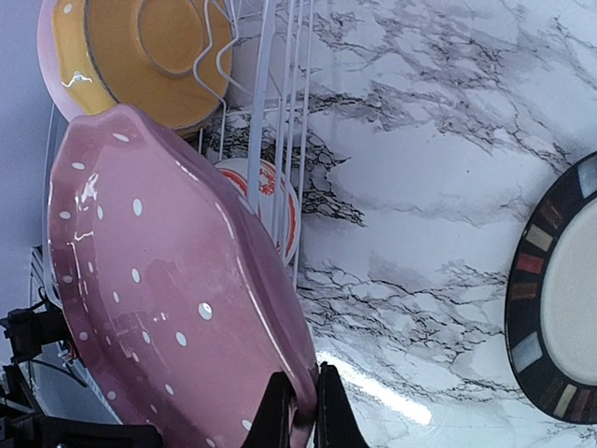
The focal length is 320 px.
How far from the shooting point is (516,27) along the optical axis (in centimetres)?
19.3

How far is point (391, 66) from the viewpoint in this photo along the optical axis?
0.803 feet

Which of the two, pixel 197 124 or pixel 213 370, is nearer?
pixel 213 370

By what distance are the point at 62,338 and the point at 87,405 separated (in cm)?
15.9

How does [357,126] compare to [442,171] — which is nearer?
[442,171]

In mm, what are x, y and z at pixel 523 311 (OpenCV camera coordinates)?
(168, 65, 184)

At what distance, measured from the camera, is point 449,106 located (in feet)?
0.741

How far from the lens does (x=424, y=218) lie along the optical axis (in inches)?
9.39

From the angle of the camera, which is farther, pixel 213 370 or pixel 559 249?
pixel 559 249

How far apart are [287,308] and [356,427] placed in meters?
0.035

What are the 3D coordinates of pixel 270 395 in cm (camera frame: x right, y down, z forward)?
(-0.6, 4.5, 7.6)

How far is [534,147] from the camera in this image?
197mm

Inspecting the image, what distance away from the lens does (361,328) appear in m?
0.262

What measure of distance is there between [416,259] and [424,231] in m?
0.023

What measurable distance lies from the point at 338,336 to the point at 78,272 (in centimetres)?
21.4

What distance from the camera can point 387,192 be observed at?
0.251 meters

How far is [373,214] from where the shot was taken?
0.842ft

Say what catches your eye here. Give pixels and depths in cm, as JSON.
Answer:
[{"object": "yellow plate", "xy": [140, 56], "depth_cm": 19.1}, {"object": "pink plate", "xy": [45, 42], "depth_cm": 14.9}]
